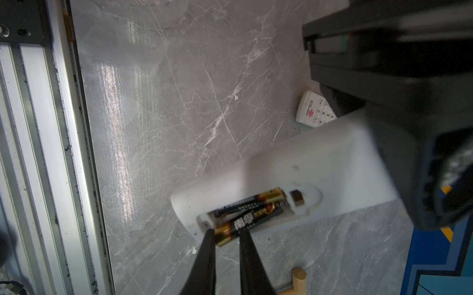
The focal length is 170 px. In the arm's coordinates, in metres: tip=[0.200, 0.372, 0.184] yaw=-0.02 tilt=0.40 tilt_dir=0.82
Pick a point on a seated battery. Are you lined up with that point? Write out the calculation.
Seated battery: pixel (240, 204)
Where the gripper would land: (227, 233)
Error right in the image ≈ 0.006 m
Error up in the image ≈ 0.019 m
Image right, in the arm's axes = (cos(yaw), sin(yaw)) = (cos(-0.02), sin(-0.02)) = (1.000, -0.020)
Image up, in the arm's axes = (-sin(yaw), cos(yaw)) = (0.020, 1.000)
Move = error right × image right + error up × image up = 0.006 × (1.000, -0.020) + 0.019 × (0.020, 1.000) = (0.006, 0.019) m
Target = tip + move = (0.200, 0.372) + (0.006, 0.019) = (0.206, 0.391) m
Distance to move = √(0.006² + 0.019²) = 0.01992 m
Lined up (within 0.02 m)? 0.01992 < 0.02, so yes
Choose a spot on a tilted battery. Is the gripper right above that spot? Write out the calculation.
Tilted battery: pixel (246, 221)
Where the gripper would land: (227, 233)
Error right in the image ≈ 0.010 m
Error up in the image ≈ 0.008 m
Image right, in the arm's axes = (cos(yaw), sin(yaw)) = (cos(-0.02), sin(-0.02)) = (1.000, -0.020)
Image up, in the arm's axes = (-sin(yaw), cos(yaw)) = (0.020, 1.000)
Move = error right × image right + error up × image up = 0.010 × (1.000, -0.020) + 0.008 × (0.020, 1.000) = (0.010, 0.008) m
Target = tip + move = (0.200, 0.372) + (0.010, 0.008) = (0.210, 0.380) m
Distance to move = √(0.010² + 0.008²) = 0.013 m
Lined up (within 0.02 m)? 0.013 < 0.02, so yes
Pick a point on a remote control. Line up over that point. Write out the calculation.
Remote control: pixel (320, 163)
Where the gripper would land: (227, 233)
Error right in the image ≈ 0.036 m
Error up in the image ≈ 0.045 m
Image right, in the arm's axes = (cos(yaw), sin(yaw)) = (cos(-0.02), sin(-0.02)) = (1.000, -0.020)
Image up, in the arm's axes = (-sin(yaw), cos(yaw)) = (0.020, 1.000)
Move = error right × image right + error up × image up = 0.036 × (1.000, -0.020) + 0.045 × (0.020, 1.000) = (0.037, 0.044) m
Target = tip + move = (0.200, 0.372) + (0.037, 0.044) = (0.237, 0.416) m
Distance to move = √(0.037² + 0.044²) = 0.057 m
Lined up before moving (within 0.02 m)? 0.057 ≥ 0.02, so no
